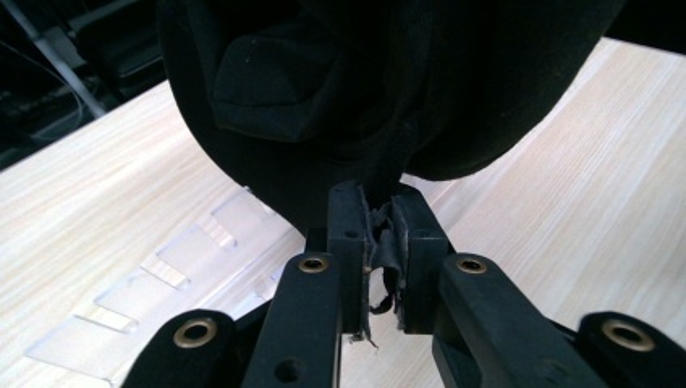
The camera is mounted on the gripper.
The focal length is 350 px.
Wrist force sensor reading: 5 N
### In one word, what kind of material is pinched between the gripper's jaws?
Fabric

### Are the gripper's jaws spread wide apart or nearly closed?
The jaws are nearly closed.

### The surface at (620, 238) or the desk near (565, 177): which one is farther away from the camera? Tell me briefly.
The desk near (565, 177) is the farther one.

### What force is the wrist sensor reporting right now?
The wrist sensor is reporting a force of 5 N.

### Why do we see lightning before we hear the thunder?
Light travels much faster than sound, so the flash reaches us first.

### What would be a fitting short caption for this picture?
Gripper at work above a tabletop

